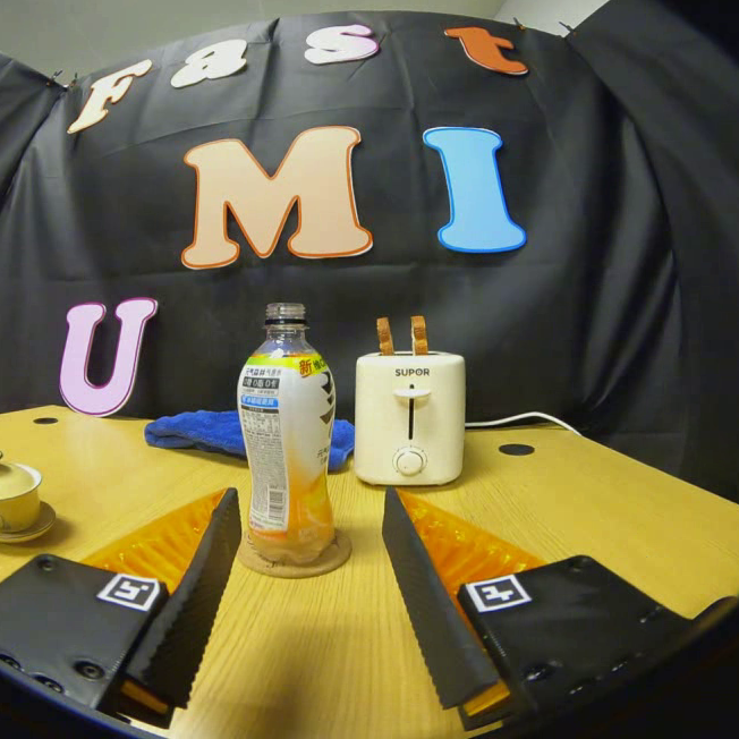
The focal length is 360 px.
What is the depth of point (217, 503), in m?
0.125
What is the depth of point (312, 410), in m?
0.211
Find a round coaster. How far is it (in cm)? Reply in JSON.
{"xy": [337, 553], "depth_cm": 24.1}
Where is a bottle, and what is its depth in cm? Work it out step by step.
Pixel: (287, 380)
Edges: (243, 433), (330, 433)
Size in pixels = 330 - 243 = 87 px
Physical size ≈ 5.4 cm
Distance from the camera = focal length × physical size / size in pixels = 360 × 5.4 / 87 = 22.3 cm
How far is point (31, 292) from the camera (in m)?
0.791
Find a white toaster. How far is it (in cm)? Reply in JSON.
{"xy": [407, 385], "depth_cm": 36.5}
